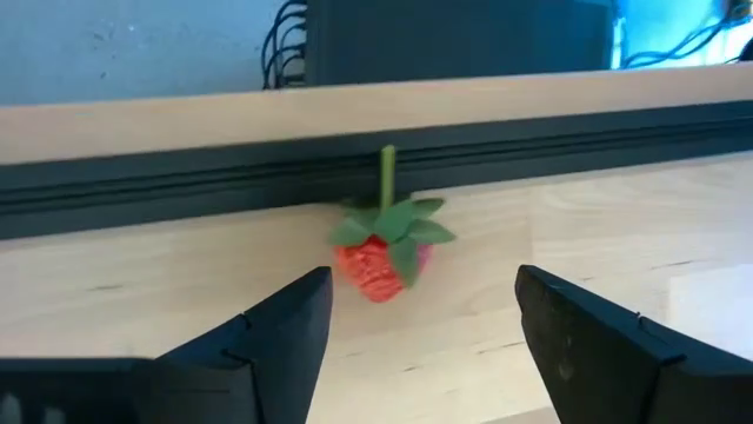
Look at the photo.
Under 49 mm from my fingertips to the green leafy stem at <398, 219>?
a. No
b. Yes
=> b
